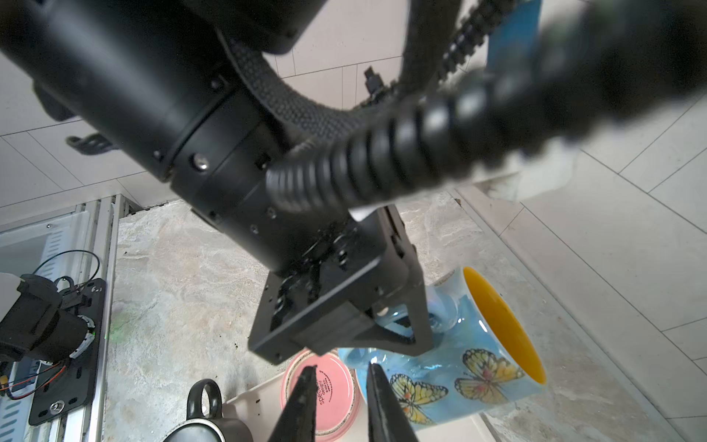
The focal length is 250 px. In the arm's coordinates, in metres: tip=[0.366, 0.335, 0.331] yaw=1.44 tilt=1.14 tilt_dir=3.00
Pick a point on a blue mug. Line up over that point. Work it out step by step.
Blue mug: pixel (470, 367)
Where the gripper would land: (333, 422)
Offset right in the image ≈ 0.081 m
Offset up in the image ≈ 0.016 m
Image right, in the arm's axes = (cos(yaw), sin(yaw)) = (cos(1.44), sin(1.44)) = (0.130, 0.991)
Image up, in the arm's axes = (-sin(yaw), cos(yaw)) = (-0.991, 0.130)
Move = offset right * image right + offset up * image up = 0.081 * (0.130, 0.991) + 0.016 * (-0.991, 0.130) = (-0.005, 0.082) m
Goal = tip + move = (0.366, 0.335) + (-0.005, 0.082) = (0.361, 0.417) m
Length of the move = sqrt((-0.005)^2 + 0.082^2) = 0.082 m
Already lined up (within 0.02 m)? 0.082 >= 0.02, so no
